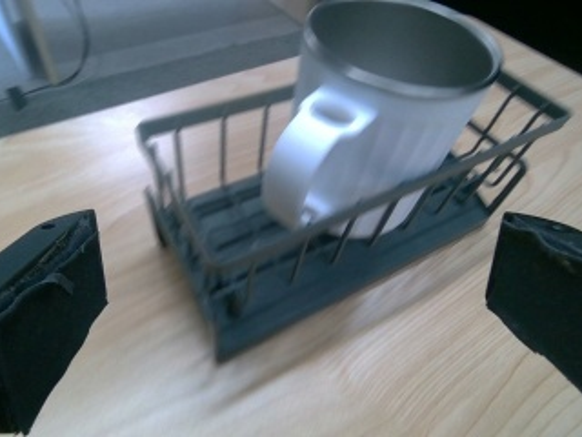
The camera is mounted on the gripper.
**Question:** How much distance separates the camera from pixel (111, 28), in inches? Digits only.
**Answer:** 67.7

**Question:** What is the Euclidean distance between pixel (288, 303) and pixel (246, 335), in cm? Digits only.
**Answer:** 3.2

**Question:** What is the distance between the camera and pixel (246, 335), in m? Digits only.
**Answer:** 0.224

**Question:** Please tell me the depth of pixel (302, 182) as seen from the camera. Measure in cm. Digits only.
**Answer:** 15.3

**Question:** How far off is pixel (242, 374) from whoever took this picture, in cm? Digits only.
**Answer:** 22.4

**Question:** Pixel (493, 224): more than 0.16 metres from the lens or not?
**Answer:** Yep

